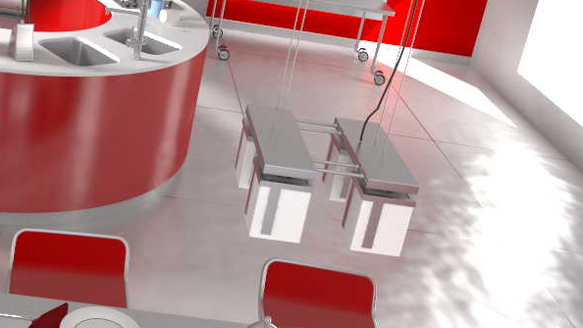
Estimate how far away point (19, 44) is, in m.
4.34
